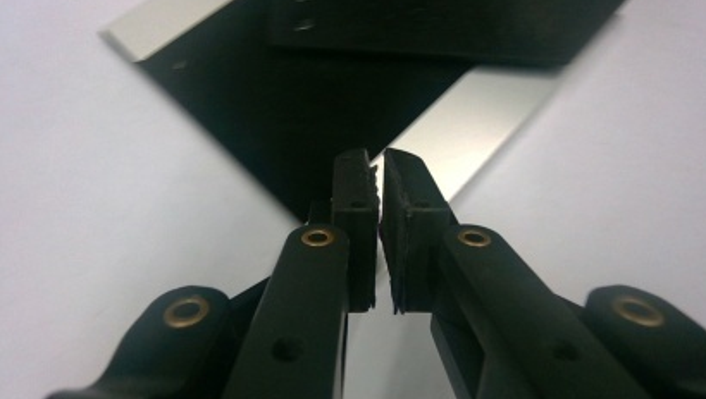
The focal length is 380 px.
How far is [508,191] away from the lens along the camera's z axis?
0.441 ft

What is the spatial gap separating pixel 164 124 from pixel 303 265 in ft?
0.368

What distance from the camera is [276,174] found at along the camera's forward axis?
0.450 feet

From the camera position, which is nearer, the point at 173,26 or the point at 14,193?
the point at 14,193

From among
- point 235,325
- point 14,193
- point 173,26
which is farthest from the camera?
point 173,26

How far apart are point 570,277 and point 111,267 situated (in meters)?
0.153

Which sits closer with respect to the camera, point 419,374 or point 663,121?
point 419,374

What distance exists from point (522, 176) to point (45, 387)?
0.553 feet

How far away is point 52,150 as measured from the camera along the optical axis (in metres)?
0.142

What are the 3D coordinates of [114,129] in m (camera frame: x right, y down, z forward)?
(-0.094, -0.028, 0.146)

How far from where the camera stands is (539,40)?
15.2 centimetres

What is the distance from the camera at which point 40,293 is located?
121 millimetres

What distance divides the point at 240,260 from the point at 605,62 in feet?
0.550

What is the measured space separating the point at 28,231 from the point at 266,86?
0.100m

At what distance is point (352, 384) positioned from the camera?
11.0cm

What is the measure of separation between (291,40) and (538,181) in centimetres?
11.3

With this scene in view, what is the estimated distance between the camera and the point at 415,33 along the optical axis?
0.154m

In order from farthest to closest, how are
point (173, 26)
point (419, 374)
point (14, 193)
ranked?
point (173, 26) > point (14, 193) > point (419, 374)

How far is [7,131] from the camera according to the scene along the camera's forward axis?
0.146 metres

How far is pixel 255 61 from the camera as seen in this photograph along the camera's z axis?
0.157 m

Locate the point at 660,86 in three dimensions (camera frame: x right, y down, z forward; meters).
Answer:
(0.126, -0.046, 0.152)

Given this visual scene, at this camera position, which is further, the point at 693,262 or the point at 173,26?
the point at 173,26

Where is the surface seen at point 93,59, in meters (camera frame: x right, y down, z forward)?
(-0.113, -0.061, 0.160)
